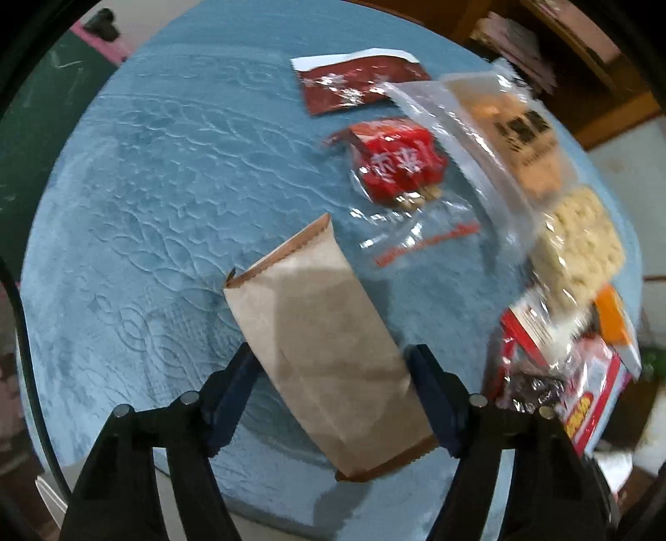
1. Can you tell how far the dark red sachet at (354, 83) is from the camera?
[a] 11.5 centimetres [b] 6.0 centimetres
a
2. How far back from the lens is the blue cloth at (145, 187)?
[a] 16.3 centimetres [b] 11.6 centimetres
b
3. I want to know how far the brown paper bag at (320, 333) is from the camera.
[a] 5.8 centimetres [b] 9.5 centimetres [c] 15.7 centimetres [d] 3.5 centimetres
b
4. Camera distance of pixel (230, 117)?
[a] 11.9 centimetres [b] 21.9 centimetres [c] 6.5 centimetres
a
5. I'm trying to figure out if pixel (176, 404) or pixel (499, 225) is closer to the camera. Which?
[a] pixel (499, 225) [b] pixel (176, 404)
b
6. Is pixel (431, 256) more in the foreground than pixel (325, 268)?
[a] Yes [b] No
b
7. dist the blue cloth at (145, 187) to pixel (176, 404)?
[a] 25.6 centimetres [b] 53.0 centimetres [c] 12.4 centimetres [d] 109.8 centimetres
c
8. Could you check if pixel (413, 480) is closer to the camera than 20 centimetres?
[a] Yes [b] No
a
